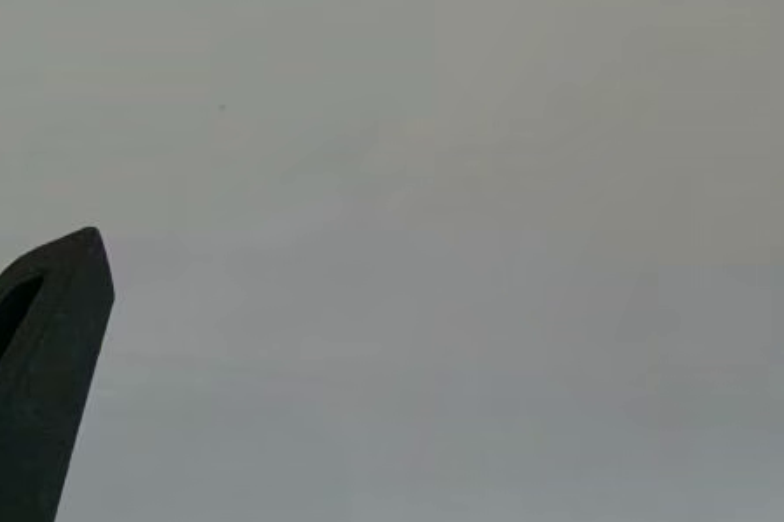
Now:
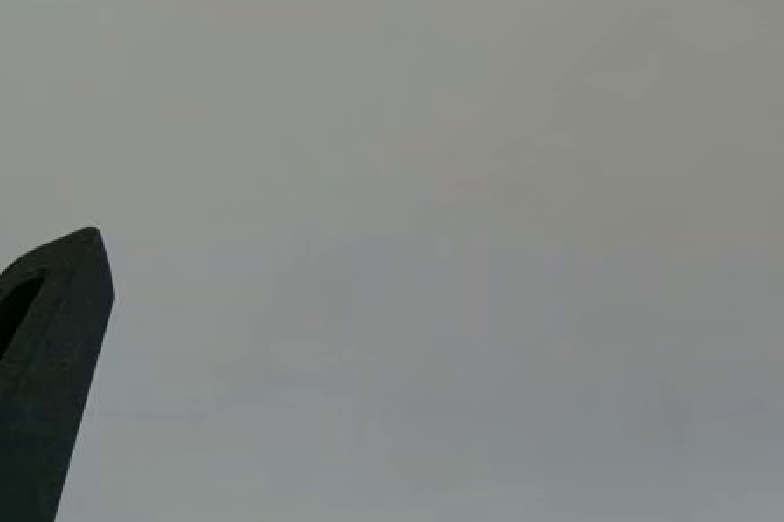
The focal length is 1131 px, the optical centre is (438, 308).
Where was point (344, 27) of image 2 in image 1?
[344, 23]
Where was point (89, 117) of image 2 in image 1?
[88, 115]
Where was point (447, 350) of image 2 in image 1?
[447, 349]
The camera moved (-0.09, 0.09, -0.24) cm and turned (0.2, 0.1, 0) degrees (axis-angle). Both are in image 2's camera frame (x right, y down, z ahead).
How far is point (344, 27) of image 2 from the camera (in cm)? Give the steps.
Match in image 1: (344, 23)
Lens distortion: small
Without the rotation = (344, 23) rotated by (-0.2, -0.1, 0) degrees = (342, 27)
Parallax in x = 342 - 344 = -2 px, too small to triangulate
Depth by eye ≈ 57.3 cm
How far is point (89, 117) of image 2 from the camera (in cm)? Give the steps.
Match in image 1: (88, 115)
Lens distortion: small
Without the rotation = (88, 115) rotated by (-0.2, -0.1, 0) degrees = (86, 119)
Parallax in x = 86 - 89 = -3 px, too small to triangulate
Depth by eye ≈ 51.5 cm
